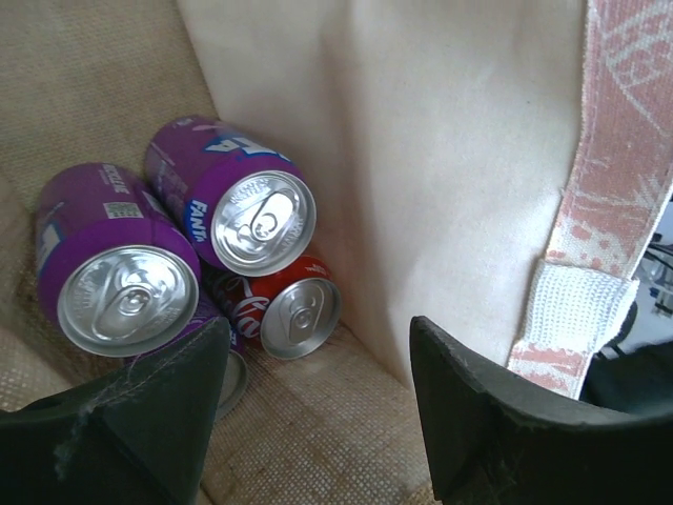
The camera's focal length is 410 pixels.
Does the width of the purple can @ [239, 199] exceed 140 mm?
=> no
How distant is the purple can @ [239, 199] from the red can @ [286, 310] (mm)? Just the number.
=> 71
